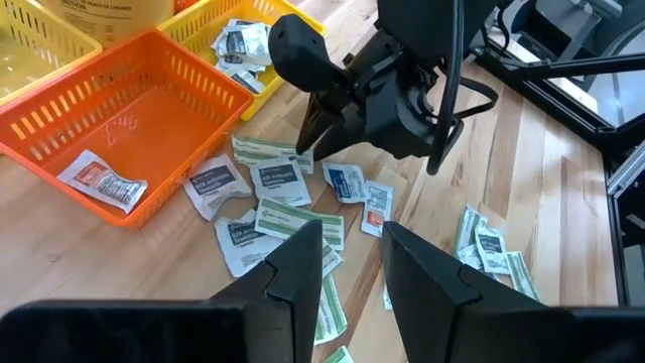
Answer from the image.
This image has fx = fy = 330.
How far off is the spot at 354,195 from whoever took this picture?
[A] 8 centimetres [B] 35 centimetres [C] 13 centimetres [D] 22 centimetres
[B]

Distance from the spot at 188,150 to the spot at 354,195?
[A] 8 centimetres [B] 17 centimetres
[B]

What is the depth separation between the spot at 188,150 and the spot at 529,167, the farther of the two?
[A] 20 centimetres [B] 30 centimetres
[A]

